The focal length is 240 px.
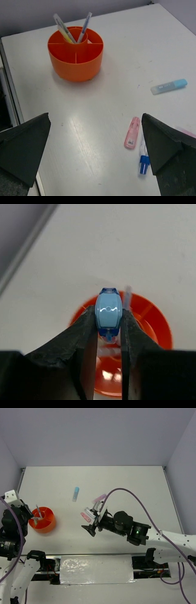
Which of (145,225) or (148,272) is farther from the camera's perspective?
(145,225)

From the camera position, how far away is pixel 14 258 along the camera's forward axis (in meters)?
0.510

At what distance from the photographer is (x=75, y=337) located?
0.096 metres

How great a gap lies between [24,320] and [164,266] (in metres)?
0.289

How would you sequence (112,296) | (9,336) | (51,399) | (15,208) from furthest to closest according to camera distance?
1. (15,208)
2. (9,336)
3. (112,296)
4. (51,399)

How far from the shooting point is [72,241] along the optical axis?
49.4 centimetres

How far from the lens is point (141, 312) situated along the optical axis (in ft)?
1.163

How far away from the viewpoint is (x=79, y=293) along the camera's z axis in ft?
1.487

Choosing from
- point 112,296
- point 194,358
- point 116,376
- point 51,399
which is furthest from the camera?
point 116,376

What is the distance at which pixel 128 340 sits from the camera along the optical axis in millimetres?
92

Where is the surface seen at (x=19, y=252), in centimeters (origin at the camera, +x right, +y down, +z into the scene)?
(-16.5, -10.6, 51.0)

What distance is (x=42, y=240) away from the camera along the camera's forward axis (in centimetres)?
49.3

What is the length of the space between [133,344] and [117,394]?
0.252 m

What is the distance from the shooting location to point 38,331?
1.401ft

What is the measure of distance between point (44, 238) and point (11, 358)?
0.488 meters

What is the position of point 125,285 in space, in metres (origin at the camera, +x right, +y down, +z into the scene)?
(0.054, -0.033, 0.460)

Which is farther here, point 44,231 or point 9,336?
point 44,231

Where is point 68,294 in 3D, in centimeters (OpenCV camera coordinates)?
(-5.4, -1.5, 45.2)

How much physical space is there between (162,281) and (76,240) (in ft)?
0.645

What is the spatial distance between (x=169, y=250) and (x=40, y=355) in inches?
18.26

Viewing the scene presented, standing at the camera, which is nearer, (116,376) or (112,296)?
(112,296)

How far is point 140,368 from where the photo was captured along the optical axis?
0.040 meters

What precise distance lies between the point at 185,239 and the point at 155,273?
11.4 cm
